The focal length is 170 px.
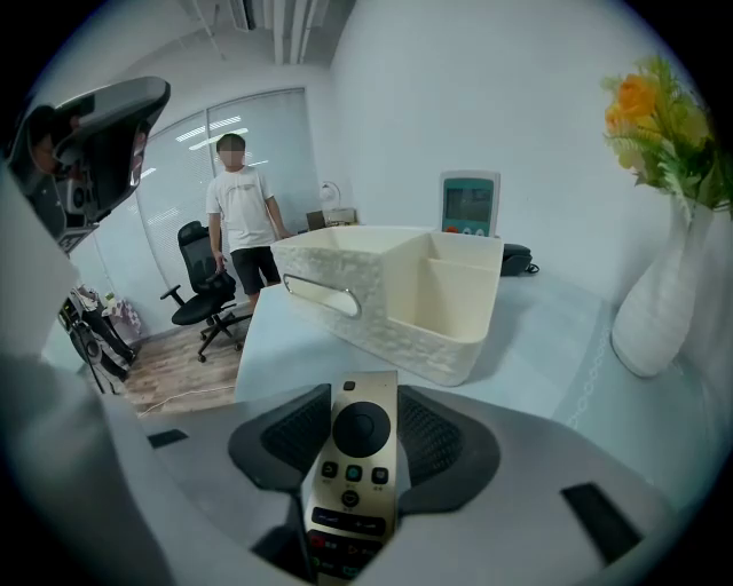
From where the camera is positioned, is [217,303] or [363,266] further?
[217,303]

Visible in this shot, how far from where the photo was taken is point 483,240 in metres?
0.136

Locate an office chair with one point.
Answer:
[203, 292]

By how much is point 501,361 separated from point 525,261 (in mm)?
259

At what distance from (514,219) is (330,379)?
21.75 inches

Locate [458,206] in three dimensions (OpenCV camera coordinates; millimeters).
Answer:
(88, -88, 142)

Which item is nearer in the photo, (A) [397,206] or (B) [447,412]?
(B) [447,412]

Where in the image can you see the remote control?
(352,488)

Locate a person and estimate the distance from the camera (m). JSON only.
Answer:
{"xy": [241, 212], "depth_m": 1.034}

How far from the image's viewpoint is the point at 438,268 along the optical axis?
149 mm

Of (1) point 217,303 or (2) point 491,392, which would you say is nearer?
(2) point 491,392

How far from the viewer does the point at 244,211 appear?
3.425 feet

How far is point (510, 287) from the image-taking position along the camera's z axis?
254mm

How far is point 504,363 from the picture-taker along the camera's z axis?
13.6cm

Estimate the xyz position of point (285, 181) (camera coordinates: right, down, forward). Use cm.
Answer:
(-85.1, -124.4, 152.7)

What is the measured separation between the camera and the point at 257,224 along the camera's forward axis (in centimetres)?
113.2

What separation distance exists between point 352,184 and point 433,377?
5.691ft

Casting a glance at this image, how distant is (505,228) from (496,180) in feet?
1.311

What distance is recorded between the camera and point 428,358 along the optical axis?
12.3 centimetres

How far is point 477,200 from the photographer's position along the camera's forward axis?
0.427 feet
